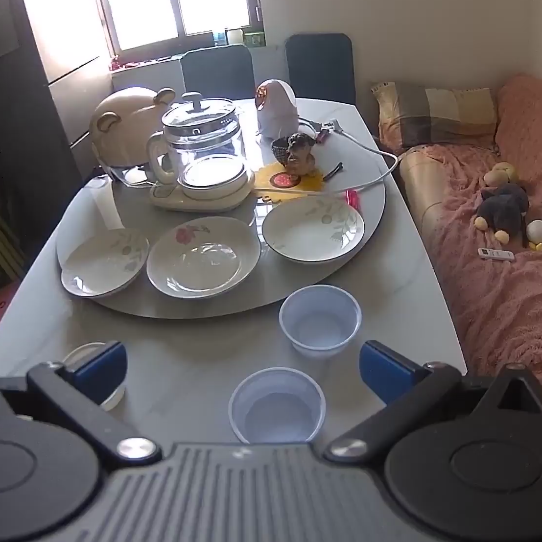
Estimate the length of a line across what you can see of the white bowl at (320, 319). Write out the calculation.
Physical size ≈ 11.4 cm
Opposite edges: (291, 341), (351, 295)
Size in pixels = √((351 - 291)² + (341 - 295)²) = 76 px
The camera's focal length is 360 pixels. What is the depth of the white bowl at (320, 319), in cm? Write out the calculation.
Distance = focal length · physical size / size in pixels = 360 · 11.4 / 76 = 54.0 cm
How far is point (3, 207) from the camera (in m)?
1.877
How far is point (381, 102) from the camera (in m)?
1.703
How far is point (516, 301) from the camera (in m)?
0.883
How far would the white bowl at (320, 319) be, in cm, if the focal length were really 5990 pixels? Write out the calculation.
Distance = focal length · physical size / size in pixels = 5990 · 11.4 / 76 = 898.5 cm
